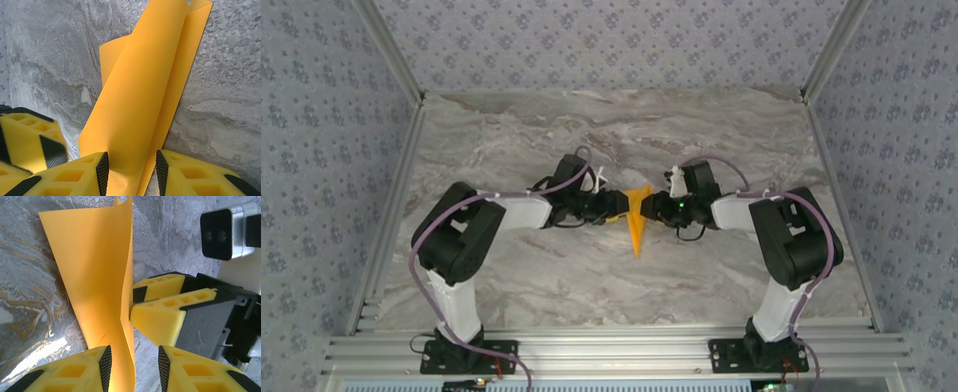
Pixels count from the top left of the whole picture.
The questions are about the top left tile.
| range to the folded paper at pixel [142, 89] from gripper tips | 4 centimetres |
